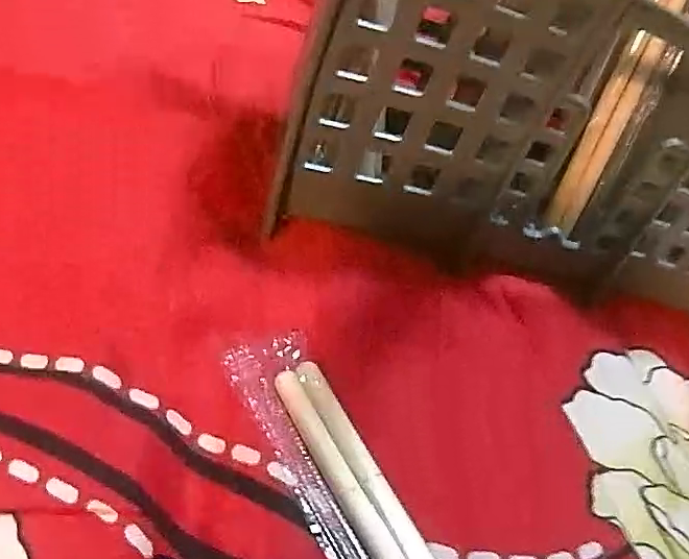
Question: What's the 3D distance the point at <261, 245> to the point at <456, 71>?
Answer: 0.066 metres

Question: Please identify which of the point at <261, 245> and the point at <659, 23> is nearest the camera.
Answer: That's the point at <659, 23>.

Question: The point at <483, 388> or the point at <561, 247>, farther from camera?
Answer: That's the point at <561, 247>.

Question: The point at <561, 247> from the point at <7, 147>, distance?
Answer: 0.169 metres

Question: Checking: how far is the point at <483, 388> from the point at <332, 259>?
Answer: The distance is about 0.053 metres.

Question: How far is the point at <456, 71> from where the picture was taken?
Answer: 0.150 metres, roughly.

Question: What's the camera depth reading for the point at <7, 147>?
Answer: Looks like 0.167 metres.

